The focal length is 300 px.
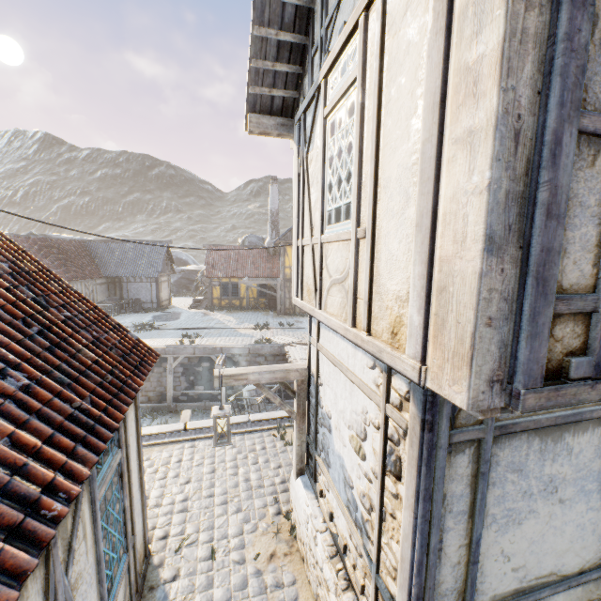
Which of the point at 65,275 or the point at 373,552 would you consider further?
the point at 65,275

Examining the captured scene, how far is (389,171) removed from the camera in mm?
2291

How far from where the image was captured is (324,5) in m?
3.74

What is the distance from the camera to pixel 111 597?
327 centimetres

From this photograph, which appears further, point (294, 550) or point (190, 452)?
point (190, 452)

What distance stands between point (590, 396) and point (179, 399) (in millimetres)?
16926

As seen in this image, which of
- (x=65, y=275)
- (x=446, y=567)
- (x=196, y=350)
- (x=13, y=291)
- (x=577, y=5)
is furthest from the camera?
(x=65, y=275)

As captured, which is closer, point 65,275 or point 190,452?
point 190,452

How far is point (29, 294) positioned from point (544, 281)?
5323 mm

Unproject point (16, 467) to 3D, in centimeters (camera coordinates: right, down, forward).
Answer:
(-202, 118, 213)

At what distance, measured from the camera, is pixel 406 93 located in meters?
2.07

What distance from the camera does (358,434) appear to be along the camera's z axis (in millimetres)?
3377

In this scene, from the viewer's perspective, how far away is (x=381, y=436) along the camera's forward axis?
2.80m

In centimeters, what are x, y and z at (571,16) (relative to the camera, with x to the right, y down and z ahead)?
(121, -127, 134)

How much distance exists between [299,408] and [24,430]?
140 inches

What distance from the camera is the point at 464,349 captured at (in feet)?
5.33

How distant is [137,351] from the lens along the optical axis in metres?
5.02

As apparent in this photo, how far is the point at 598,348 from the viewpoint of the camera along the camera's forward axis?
1700 millimetres

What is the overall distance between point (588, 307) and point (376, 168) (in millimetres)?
1664

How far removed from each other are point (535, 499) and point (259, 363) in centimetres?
1437

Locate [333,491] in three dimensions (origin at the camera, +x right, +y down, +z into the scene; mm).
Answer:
(452, 2591, 4074)

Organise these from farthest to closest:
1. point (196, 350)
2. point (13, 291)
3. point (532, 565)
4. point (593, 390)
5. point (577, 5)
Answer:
point (196, 350) → point (13, 291) → point (532, 565) → point (593, 390) → point (577, 5)

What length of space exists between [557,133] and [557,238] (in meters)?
0.49
